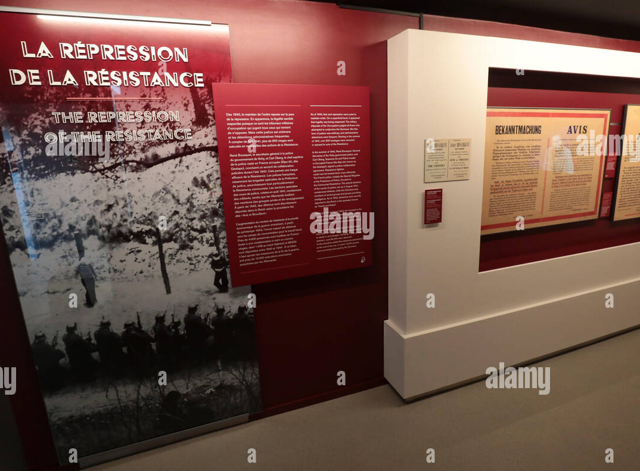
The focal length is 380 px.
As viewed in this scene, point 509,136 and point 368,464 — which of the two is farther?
point 509,136

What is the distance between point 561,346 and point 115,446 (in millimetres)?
3520

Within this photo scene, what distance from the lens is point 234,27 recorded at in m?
2.21

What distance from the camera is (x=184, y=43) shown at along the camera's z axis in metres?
2.11

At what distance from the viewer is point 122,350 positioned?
2.30 metres

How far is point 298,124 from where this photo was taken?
7.65 ft

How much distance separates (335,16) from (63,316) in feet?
7.79

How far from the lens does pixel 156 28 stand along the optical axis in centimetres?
207

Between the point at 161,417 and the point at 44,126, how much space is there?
5.89 ft

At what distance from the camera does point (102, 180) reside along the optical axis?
6.91ft

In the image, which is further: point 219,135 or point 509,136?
point 509,136

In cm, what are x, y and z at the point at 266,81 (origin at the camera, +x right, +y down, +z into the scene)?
(-31, -91, 231)

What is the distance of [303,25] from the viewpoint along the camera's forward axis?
2329mm

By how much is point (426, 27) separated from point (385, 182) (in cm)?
108

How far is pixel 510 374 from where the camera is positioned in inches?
116

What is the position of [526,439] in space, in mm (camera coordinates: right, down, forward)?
(1334, 1313, 2297)

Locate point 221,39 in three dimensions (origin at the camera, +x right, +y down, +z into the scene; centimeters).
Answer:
(-53, -108, 216)

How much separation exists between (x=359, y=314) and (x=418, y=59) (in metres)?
1.75

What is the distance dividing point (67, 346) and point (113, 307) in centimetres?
32

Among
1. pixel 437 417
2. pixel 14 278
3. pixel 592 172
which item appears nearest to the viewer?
pixel 14 278

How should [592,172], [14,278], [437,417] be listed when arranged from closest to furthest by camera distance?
[14,278] < [437,417] < [592,172]

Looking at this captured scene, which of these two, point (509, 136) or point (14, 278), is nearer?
point (14, 278)

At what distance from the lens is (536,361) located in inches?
123
